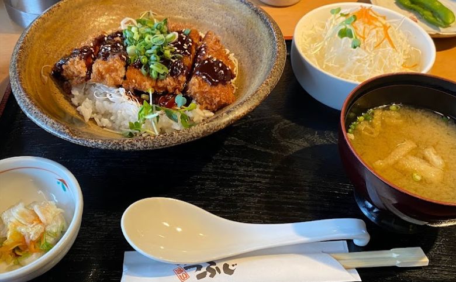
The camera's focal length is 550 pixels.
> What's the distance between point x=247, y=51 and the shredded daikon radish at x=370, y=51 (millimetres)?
106 millimeters
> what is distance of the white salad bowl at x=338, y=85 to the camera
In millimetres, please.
442 millimeters
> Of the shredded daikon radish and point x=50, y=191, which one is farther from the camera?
The shredded daikon radish
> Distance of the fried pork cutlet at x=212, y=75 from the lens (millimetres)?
437 millimeters
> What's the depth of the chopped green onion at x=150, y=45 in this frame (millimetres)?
450 millimeters
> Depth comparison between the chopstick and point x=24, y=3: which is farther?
Point x=24, y=3
